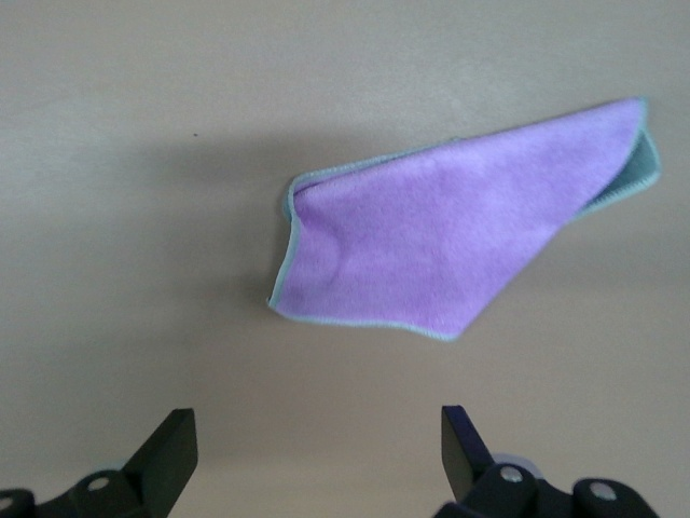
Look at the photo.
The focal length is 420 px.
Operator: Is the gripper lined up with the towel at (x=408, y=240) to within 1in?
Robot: no
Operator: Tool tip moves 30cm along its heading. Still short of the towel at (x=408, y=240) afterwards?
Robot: no
